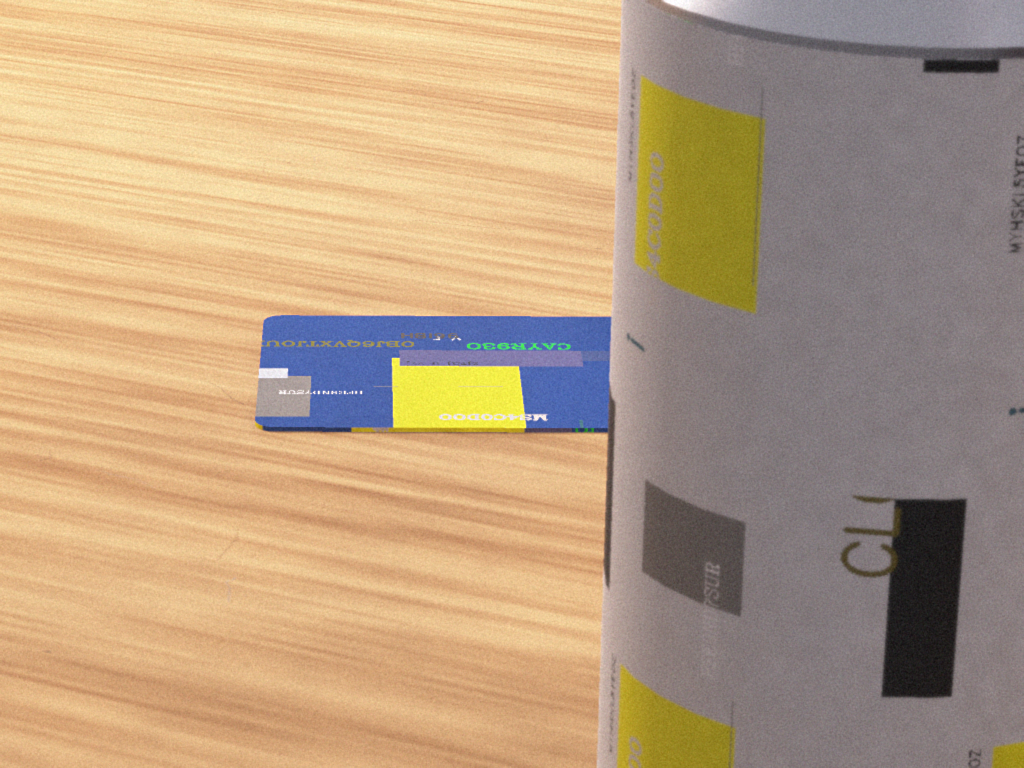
- Using depth, how far is the card at pixel (434, 374) from point (983, 72) (millimetres)? A rough figure will do. Write numbers in words.
- two hundred ninety-two millimetres
- Measure point (635, 416) to point (238, 144), straight line. Report lengths in millimetres. A rough figure will do. Write numbers in words.
- three hundred ninety-four millimetres
- Estimate the distance that separates point (70, 630) and point (491, 495). Report lengths in millimetres. A rough figure will do. Write numbers in words.
- seventy-nine millimetres
- what depth is point (563, 438) at
Report lengths in millimetres. A rough figure will do. Write numbers in words.
- five hundred forty millimetres
- quick q: point (983, 72) farther from cam than the card at pixel (434, 374)? Write 1 for yes and 0 for no.
- 0
- What's the distance between point (720, 746) and point (563, 438) (millimetres)? A rough figure will do. Write numbers in words.
- two hundred thirty-five millimetres
- Which of point (720, 746) and point (491, 495) is at the front, depth-wise?
- point (720, 746)
- What distance is point (238, 144) from the camera at (millimetres)? A rough figure will do. Write numbers in words.
- six hundred ninety millimetres
